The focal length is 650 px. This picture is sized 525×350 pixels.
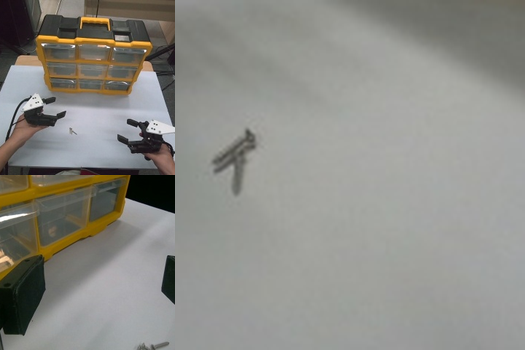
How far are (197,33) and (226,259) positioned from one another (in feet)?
0.662

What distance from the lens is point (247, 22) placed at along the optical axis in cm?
41.4

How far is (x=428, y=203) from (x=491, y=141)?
44mm

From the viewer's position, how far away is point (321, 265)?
250 mm

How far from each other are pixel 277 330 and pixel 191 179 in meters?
0.104

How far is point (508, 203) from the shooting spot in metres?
0.254

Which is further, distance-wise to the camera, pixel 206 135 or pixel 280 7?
pixel 280 7

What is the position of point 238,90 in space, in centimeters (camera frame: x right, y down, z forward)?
(-6.1, -4.7, 35.4)

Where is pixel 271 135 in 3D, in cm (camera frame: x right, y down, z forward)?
(-3.9, -2.0, 31.9)

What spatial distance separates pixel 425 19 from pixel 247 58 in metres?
0.107

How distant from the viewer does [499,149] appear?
0.277 metres

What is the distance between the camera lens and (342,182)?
0.283 metres

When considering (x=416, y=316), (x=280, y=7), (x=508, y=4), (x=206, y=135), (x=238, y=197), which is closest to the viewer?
(x=416, y=316)

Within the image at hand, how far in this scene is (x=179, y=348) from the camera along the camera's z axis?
0.771ft

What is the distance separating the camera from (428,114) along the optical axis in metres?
0.306

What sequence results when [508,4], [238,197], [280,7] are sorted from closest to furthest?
[238,197] → [508,4] → [280,7]

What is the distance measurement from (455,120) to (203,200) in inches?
4.76

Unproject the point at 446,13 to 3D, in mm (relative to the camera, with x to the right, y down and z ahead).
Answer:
(56, -94, 372)

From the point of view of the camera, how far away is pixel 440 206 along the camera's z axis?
0.259m

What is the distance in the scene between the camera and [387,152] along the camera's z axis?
291mm

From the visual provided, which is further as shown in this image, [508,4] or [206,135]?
[508,4]

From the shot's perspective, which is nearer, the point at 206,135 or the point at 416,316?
the point at 416,316

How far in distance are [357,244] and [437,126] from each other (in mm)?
77
